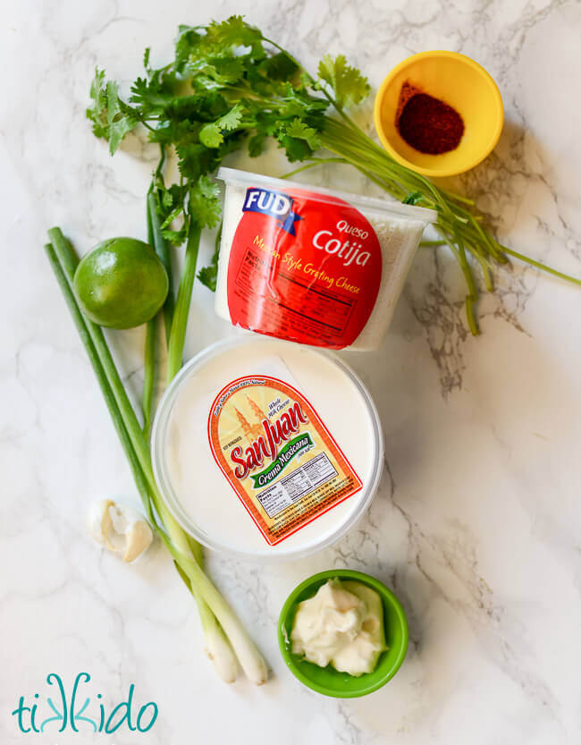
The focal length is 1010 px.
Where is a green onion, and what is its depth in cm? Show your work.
Location: (147, 482)
Opposite edges: (50, 232), (257, 682)
Span in the image = sqrt((257 - 50)^2 + (682 - 232)^2) = 495 px
True span: about 26.5 cm
Depth = focal length * true span / span in the image = 1010 * 26.5 / 495 = 54.1 cm
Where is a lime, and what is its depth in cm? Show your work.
Location: (121, 283)
Opposite edges: (77, 299), (164, 267)
Span in the image = sqrt((164 - 77)^2 + (299 - 267)^2) = 93 px
True span: about 4.6 cm
Depth = focal length * true span / span in the image = 1010 * 4.6 / 93 = 50.0 cm
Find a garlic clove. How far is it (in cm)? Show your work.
Location: (120, 529)
Opposite edges: (91, 507), (146, 549)
Span in the image = sqrt((146 - 91)^2 + (549 - 507)^2) = 69 px
True span: about 3.7 cm
Depth = focal length * true span / span in the image = 1010 * 3.7 / 69 = 54.2 cm
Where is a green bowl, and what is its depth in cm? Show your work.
Location: (328, 673)
Opposite edges: (278, 624), (405, 655)
Span in the image = sqrt((405 - 278)^2 + (655 - 624)^2) = 131 px
True span: about 6.7 cm
Depth = focal length * true span / span in the image = 1010 * 6.7 / 131 = 51.7 cm
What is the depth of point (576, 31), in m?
0.52
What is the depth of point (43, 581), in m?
0.56
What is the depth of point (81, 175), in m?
0.55
